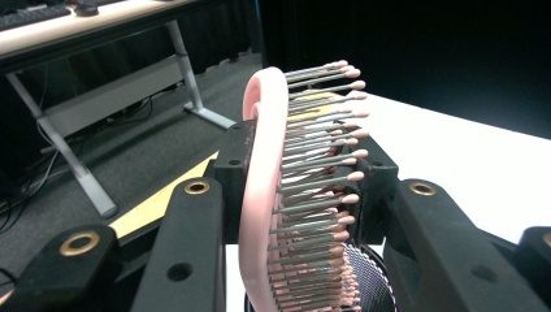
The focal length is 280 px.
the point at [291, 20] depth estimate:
1284 millimeters
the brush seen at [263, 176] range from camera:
79 millimeters
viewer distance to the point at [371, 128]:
444 millimeters
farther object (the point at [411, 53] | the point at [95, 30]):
the point at [411, 53]
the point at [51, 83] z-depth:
1426 millimeters
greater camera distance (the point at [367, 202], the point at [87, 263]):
the point at [367, 202]
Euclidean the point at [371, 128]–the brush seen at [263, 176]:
400 millimeters
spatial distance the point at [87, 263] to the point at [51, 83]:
1803 millimeters
